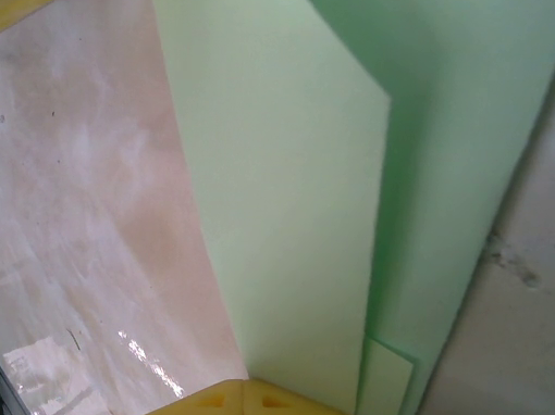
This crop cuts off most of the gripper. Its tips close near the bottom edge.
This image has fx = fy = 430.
Tell me the distance between the camera and the pale green paper sheet at (x=281, y=113).
[1] 246 mm [2] 456 mm [3] 133 mm [4] 72 mm
4
Which direction, up or down in its own view, must the hand go to point right at the pale green paper sheet at (x=281, y=113)?
[1] down [2] up
2
How far do I need to slide sideways to line up with the pale green paper sheet at (x=281, y=113)? A rough figure will do.
Right 6 mm.
